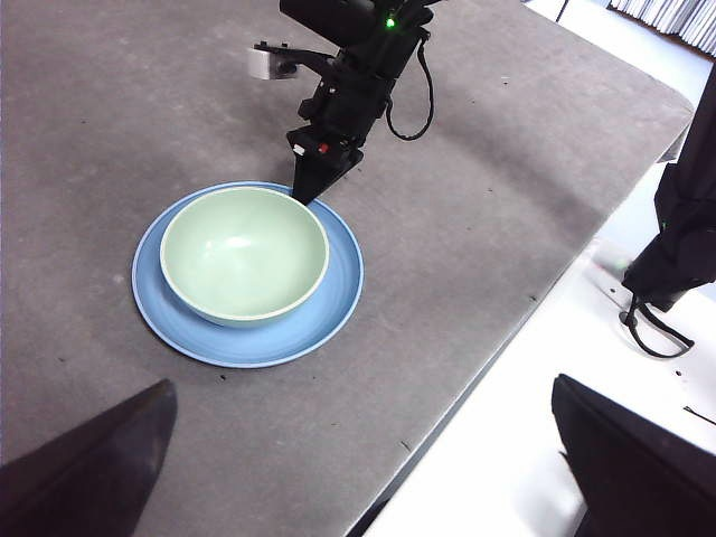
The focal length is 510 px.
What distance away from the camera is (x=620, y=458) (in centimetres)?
9.3

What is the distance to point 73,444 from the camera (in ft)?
0.30

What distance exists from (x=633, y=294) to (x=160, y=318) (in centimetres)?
48.8

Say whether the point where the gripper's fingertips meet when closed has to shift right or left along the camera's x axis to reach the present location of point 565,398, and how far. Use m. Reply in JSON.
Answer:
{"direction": "right", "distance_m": 0.043}

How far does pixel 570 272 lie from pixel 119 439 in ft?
1.82

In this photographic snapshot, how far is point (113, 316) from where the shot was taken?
0.43 meters

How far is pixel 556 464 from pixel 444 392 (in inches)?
4.35

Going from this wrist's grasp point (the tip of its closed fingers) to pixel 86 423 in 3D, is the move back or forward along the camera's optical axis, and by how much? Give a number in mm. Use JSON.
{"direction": "back", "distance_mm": 24}

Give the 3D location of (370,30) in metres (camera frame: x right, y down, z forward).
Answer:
(0.004, -0.194, 0.415)

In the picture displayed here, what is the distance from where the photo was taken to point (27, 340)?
1.338ft

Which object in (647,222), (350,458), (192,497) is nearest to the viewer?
(192,497)

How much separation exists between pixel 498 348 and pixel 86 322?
367 mm

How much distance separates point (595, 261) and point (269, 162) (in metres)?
0.40

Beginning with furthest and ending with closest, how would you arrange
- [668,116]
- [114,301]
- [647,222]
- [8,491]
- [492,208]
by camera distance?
[668,116] → [647,222] → [492,208] → [114,301] → [8,491]

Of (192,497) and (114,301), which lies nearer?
(192,497)

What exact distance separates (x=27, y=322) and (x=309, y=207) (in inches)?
10.63

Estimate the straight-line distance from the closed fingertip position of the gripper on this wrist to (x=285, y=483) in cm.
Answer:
29.1

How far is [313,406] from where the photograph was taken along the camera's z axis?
41.8 centimetres

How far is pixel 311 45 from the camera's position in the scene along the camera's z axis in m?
0.76

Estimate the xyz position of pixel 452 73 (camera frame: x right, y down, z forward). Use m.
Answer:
(0.133, -0.304, 0.790)

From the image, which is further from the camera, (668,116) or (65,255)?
(668,116)

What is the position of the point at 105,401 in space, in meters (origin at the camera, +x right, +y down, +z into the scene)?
(-0.199, 0.101, 0.391)

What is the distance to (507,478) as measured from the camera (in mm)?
419

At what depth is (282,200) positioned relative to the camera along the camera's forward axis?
49.3 centimetres

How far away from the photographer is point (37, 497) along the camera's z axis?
78mm

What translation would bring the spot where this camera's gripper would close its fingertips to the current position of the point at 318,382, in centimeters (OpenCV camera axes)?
(-4.2, 6.7, 30.9)

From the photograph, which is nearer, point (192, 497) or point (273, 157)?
point (192, 497)
